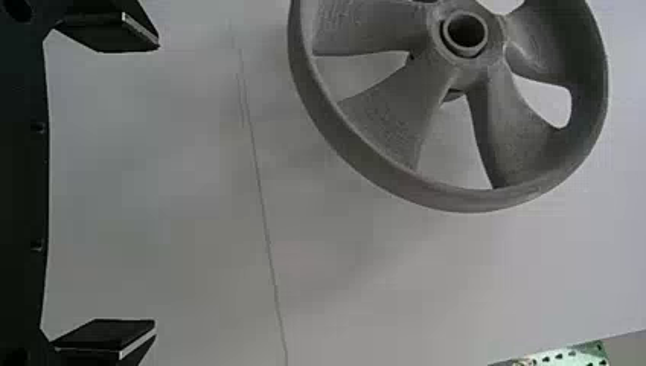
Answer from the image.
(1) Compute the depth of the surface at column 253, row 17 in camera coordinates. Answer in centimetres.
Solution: 38.7 centimetres
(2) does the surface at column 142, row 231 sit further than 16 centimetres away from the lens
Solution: yes
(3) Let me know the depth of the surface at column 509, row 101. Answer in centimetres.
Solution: 27.6 centimetres
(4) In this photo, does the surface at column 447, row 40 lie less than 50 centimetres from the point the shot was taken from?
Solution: yes
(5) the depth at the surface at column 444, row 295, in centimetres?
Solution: 33.7 centimetres
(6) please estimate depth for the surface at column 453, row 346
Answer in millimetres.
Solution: 327 millimetres
